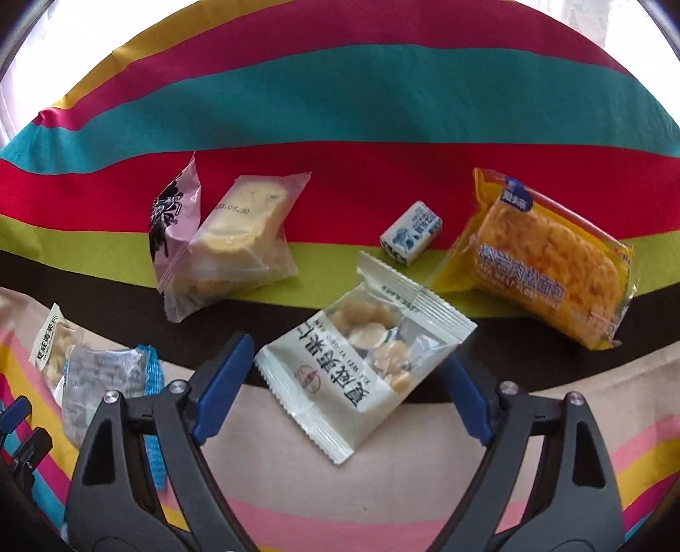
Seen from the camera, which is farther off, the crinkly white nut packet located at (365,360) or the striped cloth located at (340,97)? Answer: The striped cloth
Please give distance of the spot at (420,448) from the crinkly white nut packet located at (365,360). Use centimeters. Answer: 4.9 centimeters
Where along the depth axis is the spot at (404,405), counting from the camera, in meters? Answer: 0.102 meters
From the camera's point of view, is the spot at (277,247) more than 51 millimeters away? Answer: Yes
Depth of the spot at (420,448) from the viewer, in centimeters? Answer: 9.0 centimeters
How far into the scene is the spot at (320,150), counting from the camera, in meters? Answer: 0.143 meters
